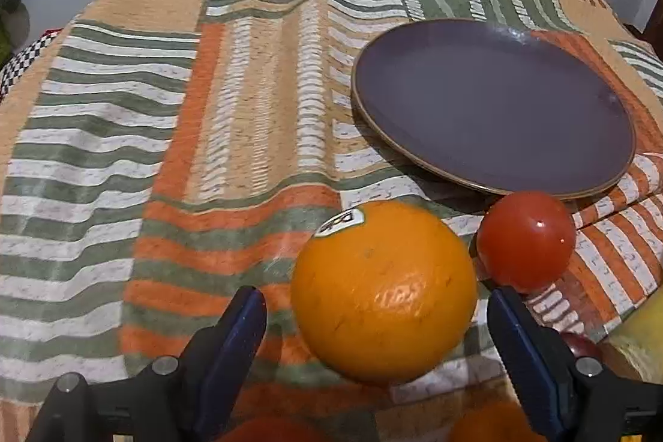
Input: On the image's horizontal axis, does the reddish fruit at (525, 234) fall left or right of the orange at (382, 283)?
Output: Right
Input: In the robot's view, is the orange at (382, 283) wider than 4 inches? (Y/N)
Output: N
